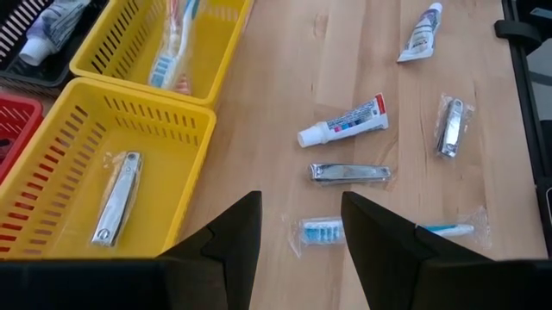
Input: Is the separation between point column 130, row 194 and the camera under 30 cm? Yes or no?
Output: Yes.
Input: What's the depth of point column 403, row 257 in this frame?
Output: 6.3 cm.
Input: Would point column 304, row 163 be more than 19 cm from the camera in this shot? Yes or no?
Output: Yes.
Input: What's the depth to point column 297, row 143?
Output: 27.3 cm.
